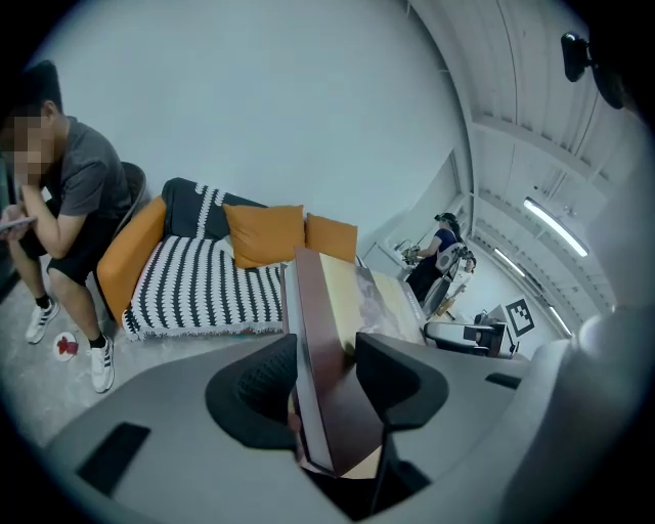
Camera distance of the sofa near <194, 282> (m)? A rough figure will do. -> 0.6
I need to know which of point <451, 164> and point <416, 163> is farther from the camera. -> point <451, 164>
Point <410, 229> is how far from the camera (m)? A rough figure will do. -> 2.6
